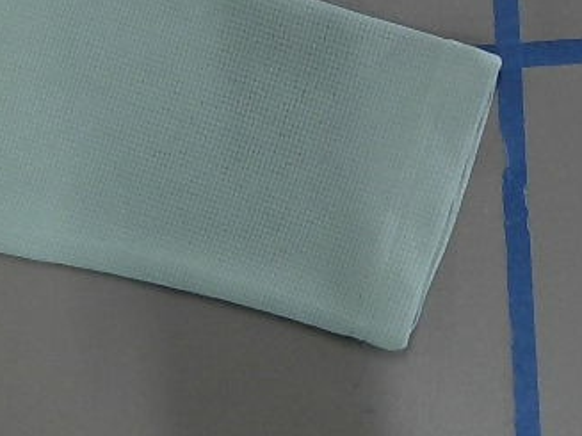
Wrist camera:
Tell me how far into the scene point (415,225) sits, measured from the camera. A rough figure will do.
33 centimetres
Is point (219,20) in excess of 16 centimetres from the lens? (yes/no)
Yes
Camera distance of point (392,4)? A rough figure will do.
32 centimetres
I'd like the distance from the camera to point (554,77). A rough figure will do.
32 centimetres
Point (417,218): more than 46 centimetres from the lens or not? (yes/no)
No
